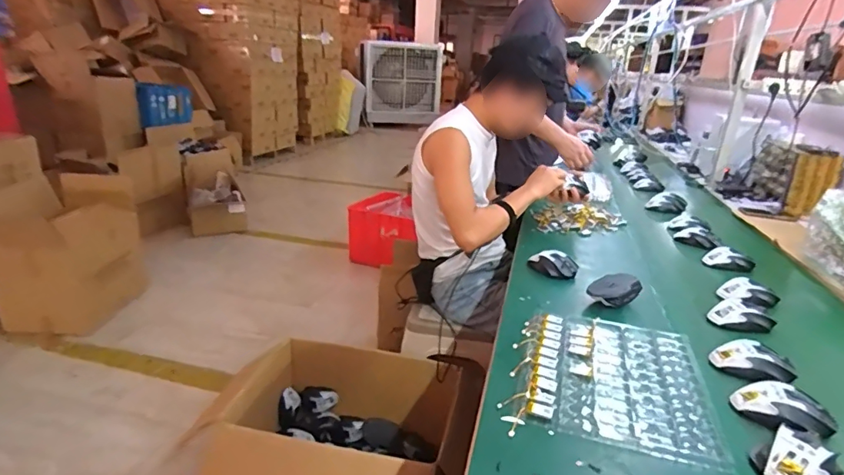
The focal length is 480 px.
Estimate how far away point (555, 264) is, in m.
1.069
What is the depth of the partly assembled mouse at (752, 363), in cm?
76.4
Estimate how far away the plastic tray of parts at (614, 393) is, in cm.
72.6
